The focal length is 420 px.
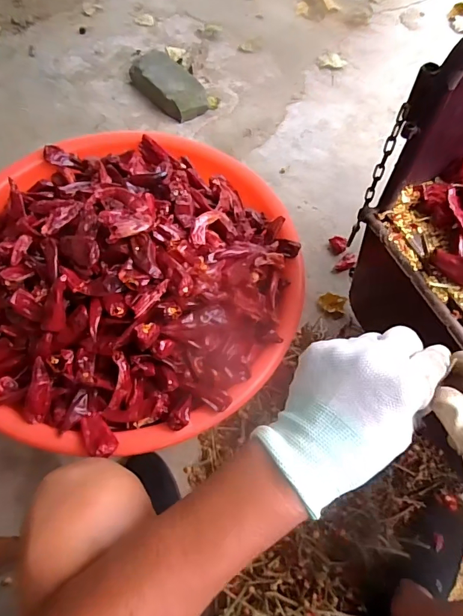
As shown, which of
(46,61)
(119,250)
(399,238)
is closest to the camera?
(399,238)

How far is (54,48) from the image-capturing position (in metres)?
1.195

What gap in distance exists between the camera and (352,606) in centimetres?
61.2

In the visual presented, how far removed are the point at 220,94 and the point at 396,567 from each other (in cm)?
115.5

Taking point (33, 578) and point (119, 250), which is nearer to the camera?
point (33, 578)

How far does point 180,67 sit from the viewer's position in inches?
44.09

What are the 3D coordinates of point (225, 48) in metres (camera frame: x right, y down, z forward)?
(-0.019, -0.785, 1.272)

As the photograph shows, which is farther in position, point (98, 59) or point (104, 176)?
point (98, 59)

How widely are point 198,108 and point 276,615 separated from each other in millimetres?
1090

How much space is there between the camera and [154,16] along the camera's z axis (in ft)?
4.330

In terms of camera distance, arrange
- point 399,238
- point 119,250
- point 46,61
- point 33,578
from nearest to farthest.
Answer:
point 33,578 → point 399,238 → point 119,250 → point 46,61

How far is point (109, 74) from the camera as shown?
116.5 centimetres

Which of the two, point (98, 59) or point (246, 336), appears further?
point (98, 59)

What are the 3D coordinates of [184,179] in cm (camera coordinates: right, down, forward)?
(-8.1, -22.2, 72.9)

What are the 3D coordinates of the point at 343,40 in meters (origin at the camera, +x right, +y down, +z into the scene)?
(0.347, -0.830, 1.306)

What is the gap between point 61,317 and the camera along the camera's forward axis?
57.1 centimetres

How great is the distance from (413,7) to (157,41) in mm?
837

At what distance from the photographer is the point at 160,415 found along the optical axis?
1.930ft

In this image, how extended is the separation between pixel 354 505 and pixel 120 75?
119.1 cm

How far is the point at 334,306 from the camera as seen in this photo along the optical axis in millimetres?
889

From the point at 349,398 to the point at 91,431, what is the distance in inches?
16.00

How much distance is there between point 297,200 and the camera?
1.028 m

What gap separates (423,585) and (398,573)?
3.5cm
